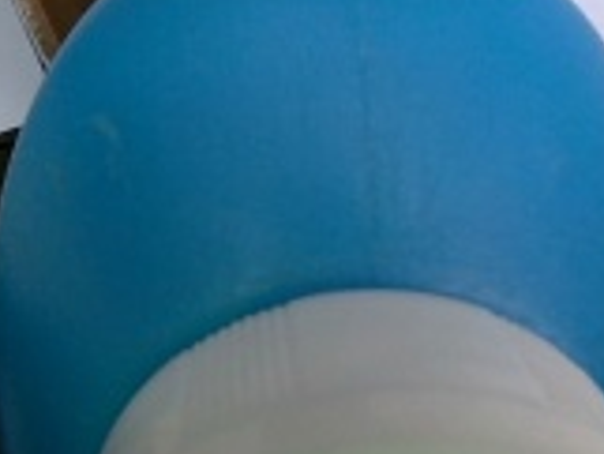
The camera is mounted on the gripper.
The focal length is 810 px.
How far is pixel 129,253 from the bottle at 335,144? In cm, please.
Roughly 2.0 cm
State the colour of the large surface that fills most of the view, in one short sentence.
The large surface is blue.
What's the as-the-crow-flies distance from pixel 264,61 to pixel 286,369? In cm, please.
Roughly 2.7 cm
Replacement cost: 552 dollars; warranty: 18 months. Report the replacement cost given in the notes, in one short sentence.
The replacement cost is 552 dollars.
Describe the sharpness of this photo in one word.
Blurry
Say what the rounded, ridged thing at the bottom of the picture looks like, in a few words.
a whitish ribbed cap
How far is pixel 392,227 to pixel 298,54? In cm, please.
Roughly 1.7 cm
